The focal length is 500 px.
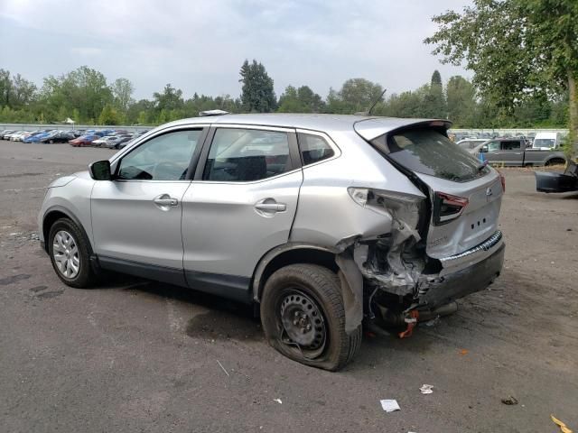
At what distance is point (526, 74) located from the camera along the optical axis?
21156 millimetres

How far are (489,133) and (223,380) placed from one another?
56133 millimetres

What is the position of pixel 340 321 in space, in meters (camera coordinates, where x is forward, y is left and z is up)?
(3.41, -0.35, -0.71)

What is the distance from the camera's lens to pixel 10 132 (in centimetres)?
6556

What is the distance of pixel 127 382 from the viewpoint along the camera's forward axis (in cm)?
344

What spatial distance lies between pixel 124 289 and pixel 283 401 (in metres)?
2.75

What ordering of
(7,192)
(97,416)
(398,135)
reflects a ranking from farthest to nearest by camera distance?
(7,192) > (398,135) > (97,416)

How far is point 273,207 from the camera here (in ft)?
12.0

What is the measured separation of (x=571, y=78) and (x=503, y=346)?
18898 millimetres

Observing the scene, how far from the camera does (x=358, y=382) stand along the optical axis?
3.48 metres

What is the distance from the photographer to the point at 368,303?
3.53 metres

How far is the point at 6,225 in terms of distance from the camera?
28.5 ft

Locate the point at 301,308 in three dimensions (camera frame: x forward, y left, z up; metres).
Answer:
(3.64, -0.09, -0.66)

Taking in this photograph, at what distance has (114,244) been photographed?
4.79m

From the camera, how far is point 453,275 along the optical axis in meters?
3.50

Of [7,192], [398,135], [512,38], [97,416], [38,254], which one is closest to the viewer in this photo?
[97,416]

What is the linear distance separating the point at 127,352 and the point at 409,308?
84.7 inches

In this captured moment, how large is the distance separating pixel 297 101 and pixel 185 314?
51451mm

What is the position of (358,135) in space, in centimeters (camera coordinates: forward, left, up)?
(362, -50, 58)

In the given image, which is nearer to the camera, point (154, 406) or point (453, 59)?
point (154, 406)

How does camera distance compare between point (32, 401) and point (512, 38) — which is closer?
point (32, 401)

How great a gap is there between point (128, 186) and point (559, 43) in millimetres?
18475
